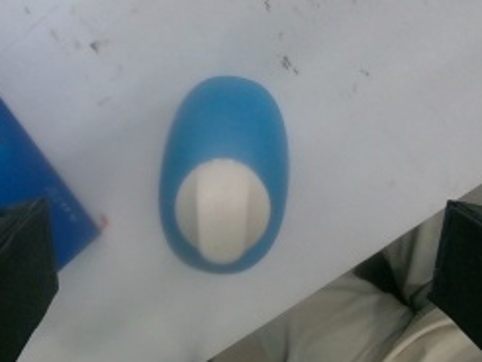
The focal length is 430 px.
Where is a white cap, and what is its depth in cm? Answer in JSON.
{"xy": [224, 206], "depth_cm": 13.9}
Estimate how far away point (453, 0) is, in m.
0.31
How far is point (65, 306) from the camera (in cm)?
35.6
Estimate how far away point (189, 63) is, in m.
0.32
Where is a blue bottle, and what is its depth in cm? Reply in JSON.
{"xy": [224, 181], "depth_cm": 14.1}
